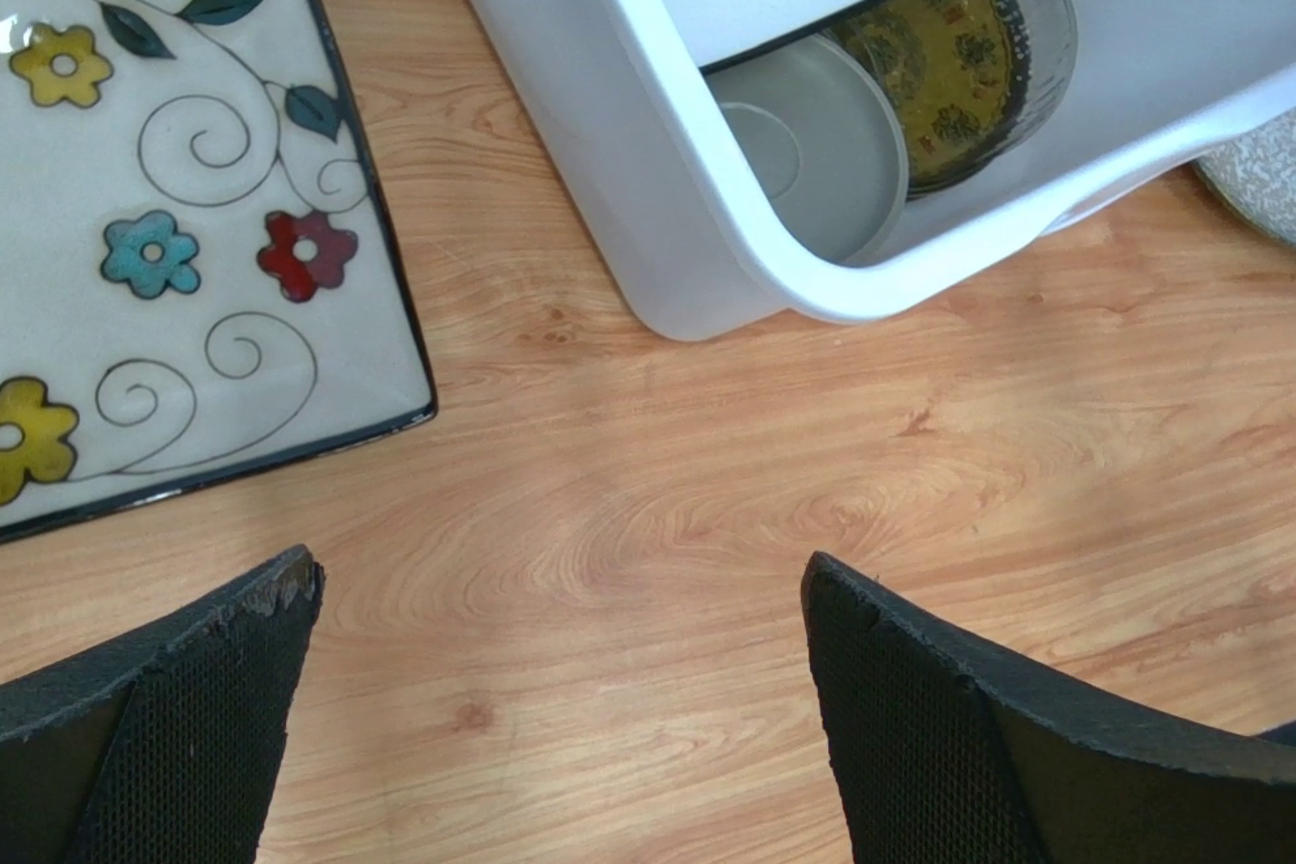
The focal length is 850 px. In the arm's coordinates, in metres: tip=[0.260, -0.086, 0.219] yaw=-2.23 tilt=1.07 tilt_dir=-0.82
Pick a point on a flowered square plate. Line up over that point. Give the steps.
Flowered square plate: pixel (71, 275)
Where the gripper would land: (421, 595)
Error right in the picture ≈ -0.138 m
Error up in the picture ≈ 0.117 m
Picture right, in the arm's axes = (cos(yaw), sin(yaw)) = (cos(-2.23), sin(-2.23)) = (-0.612, -0.790)
Picture up, in the arm's axes = (-sin(yaw), cos(yaw)) = (0.790, -0.612)
Move = error right × picture right + error up × picture up = -0.138 × (-0.612, -0.790) + 0.117 × (0.790, -0.612) = (0.177, 0.037) m
New position = tip + move = (0.260, -0.086) + (0.177, 0.037) = (0.437, -0.049) m
Length of the move = √(0.177² + 0.037²) = 0.181 m
Lined up to begin with (within 0.02 m)? 0.181 ≥ 0.02, so no
